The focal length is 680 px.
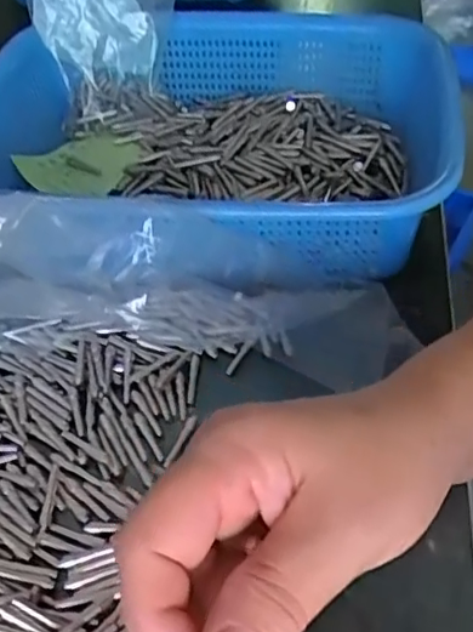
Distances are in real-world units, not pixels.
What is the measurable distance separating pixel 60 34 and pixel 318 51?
17.3 cm

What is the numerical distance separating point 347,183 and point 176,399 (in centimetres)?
17.2

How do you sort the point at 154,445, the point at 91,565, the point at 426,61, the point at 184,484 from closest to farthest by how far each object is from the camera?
the point at 184,484 < the point at 91,565 < the point at 154,445 < the point at 426,61

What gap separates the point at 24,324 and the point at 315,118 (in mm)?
236

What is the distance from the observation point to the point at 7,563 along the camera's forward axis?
284 millimetres

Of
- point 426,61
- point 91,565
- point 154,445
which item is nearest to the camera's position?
point 91,565

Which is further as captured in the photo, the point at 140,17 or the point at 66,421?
the point at 140,17

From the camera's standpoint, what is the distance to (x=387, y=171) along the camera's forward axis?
1.415ft

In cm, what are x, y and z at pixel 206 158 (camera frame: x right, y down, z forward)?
(-1.9, -10.1, 43.8)

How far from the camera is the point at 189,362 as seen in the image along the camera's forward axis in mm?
352

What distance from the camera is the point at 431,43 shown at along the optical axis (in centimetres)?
43.6

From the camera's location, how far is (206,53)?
48.6 cm

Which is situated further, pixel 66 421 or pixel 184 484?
pixel 66 421

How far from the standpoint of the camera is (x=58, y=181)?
45.9 centimetres

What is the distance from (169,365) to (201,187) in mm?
131

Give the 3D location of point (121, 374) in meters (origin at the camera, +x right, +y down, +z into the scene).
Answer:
(-0.059, 0.030, 0.350)

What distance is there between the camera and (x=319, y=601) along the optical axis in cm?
18.8

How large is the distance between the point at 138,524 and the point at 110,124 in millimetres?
360

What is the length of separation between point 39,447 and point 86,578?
72mm

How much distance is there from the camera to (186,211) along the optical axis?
0.326 m

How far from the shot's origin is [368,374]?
33.5 cm

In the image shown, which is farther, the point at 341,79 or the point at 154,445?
the point at 341,79

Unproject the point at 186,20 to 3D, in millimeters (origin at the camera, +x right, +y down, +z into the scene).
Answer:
(-35, -206, 473)
